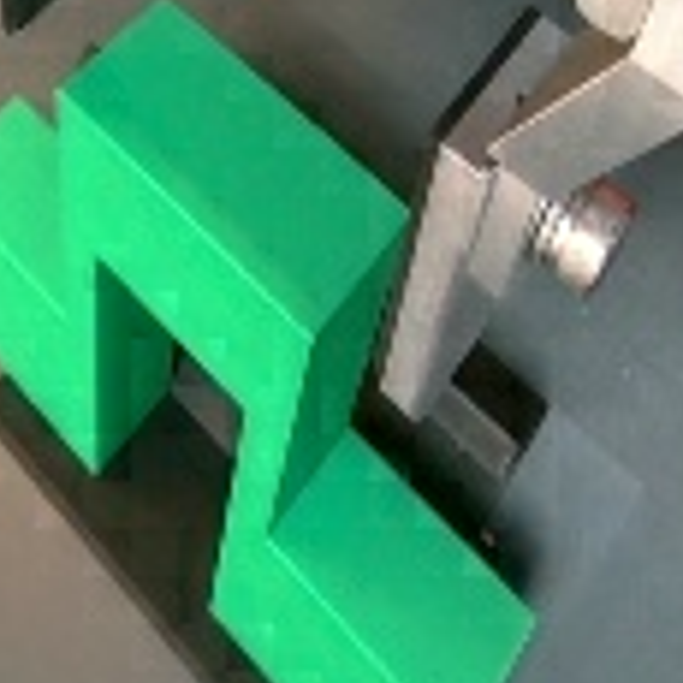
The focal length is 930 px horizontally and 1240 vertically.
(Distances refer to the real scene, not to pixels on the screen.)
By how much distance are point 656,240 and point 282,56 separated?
3.88 inches

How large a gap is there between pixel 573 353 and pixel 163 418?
0.351 feet

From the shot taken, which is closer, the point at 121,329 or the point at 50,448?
the point at 121,329

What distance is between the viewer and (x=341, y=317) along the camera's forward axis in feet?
0.535

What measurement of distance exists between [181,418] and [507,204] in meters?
0.161

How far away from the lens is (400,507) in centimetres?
20.8

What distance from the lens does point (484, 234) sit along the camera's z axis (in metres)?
0.117

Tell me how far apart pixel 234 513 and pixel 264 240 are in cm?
5.8

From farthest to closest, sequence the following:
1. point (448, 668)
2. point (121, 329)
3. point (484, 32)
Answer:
point (484, 32) > point (121, 329) > point (448, 668)

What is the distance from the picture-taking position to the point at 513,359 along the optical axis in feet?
0.783

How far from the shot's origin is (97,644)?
28.2 cm

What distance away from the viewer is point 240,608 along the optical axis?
221mm

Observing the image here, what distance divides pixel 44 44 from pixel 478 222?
0.202 meters

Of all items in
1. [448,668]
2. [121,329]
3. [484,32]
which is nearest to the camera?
[448,668]

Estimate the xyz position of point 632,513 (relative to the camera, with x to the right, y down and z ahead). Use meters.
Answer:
(0.066, 0.030, 0.232)

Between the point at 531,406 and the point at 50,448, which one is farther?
the point at 50,448

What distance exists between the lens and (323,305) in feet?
0.515

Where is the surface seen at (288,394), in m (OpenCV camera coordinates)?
(-0.010, 0.007, 0.166)

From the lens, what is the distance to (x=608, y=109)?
10.0 cm

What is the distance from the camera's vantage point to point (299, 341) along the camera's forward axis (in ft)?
0.512

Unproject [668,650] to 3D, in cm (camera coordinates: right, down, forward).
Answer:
(7.4, 5.4, 23.1)

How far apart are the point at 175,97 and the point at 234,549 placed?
79mm

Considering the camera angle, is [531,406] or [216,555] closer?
[531,406]
